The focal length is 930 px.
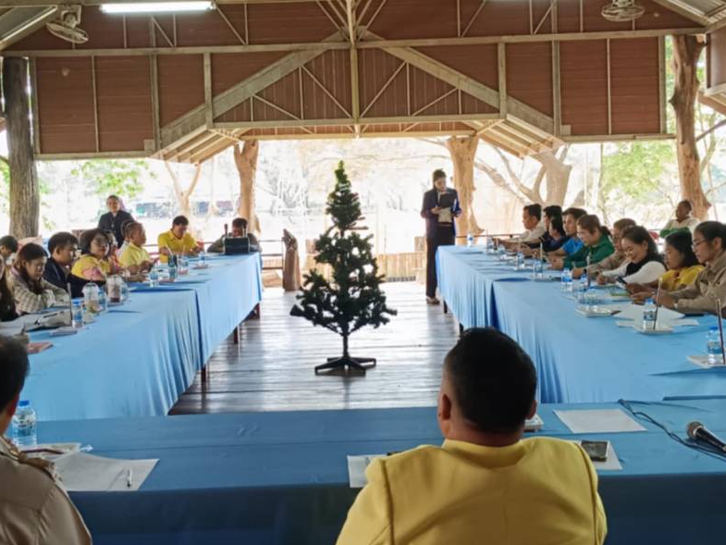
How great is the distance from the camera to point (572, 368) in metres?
4.73

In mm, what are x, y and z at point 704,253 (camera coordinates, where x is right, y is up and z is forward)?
(1908, 108, 5232)

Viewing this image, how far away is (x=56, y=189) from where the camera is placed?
34.1 m

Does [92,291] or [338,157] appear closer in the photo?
[92,291]

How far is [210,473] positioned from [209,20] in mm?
11895

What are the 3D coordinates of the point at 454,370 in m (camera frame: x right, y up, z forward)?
(0.17, -0.18, 1.77)

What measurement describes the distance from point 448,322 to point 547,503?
845 centimetres

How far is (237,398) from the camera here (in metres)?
6.77

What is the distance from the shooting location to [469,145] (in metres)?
16.5

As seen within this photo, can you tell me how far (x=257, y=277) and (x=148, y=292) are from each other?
4.15 m

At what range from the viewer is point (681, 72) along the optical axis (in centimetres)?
1323

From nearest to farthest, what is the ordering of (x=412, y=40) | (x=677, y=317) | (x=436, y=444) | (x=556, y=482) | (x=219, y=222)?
(x=556, y=482), (x=436, y=444), (x=677, y=317), (x=412, y=40), (x=219, y=222)

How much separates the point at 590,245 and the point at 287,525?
609 centimetres

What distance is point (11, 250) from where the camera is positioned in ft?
24.3

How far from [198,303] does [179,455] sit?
446 cm

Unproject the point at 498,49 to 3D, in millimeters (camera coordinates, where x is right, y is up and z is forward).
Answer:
(1990, 3268, 13435)

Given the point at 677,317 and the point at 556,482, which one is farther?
the point at 677,317

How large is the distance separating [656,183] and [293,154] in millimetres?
12061

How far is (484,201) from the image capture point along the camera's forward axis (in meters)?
29.3

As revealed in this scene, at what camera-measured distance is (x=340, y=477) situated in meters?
2.32

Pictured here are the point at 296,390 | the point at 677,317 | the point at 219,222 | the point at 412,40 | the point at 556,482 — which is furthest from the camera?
the point at 219,222

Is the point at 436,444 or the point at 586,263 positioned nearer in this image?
the point at 436,444

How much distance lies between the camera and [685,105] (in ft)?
43.0
